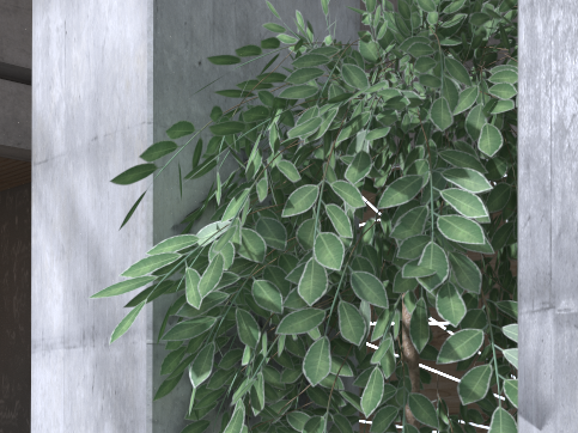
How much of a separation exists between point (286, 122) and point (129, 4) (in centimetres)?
35

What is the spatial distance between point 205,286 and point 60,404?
671 millimetres

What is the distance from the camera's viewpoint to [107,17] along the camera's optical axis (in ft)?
6.34

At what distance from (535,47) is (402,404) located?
18.1 inches

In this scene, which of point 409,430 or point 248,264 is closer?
point 409,430

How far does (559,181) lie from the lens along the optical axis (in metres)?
1.17

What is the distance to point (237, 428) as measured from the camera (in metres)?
1.32

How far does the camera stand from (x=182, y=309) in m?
1.46

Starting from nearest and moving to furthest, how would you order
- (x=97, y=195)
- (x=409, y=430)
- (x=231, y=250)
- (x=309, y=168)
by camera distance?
(x=409, y=430) → (x=231, y=250) → (x=309, y=168) → (x=97, y=195)

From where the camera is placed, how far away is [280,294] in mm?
1468

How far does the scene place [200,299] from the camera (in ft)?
4.66

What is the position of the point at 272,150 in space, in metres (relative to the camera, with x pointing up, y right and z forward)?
(0.09, -0.02, 1.57)

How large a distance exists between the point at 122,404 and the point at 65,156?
0.50 m

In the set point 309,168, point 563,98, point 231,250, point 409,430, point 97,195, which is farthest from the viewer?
point 97,195

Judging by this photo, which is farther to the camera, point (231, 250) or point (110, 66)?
point (110, 66)

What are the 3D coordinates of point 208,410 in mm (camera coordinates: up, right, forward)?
(-326, -136, 1751)

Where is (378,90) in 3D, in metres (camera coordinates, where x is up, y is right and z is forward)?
(0.16, 0.11, 1.38)

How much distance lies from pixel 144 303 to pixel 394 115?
0.41m

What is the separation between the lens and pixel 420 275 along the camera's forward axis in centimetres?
126

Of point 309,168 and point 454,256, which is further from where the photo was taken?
point 309,168

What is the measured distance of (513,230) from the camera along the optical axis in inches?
57.1

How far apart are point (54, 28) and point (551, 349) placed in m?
1.28

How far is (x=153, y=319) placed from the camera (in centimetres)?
175
